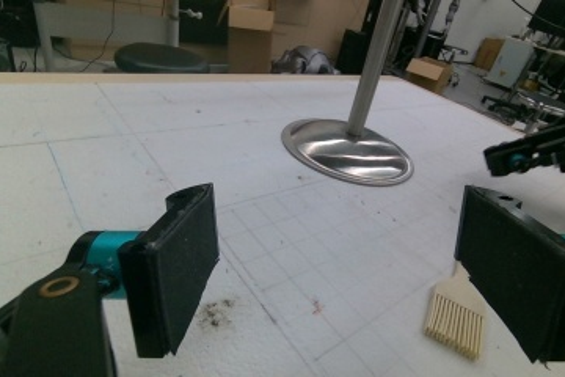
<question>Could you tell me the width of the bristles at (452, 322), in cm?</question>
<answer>About 3.3 cm across.</answer>
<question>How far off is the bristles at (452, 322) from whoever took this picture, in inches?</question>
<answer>Around 7.9 in.</answer>
